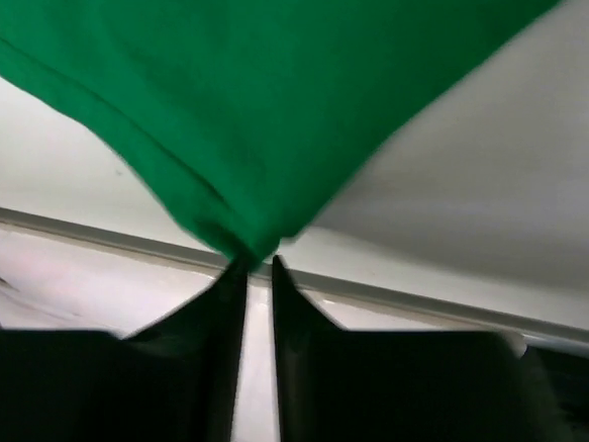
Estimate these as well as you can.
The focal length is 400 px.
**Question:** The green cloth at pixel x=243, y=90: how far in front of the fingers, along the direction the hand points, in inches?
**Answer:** Roughly 1.3 in.

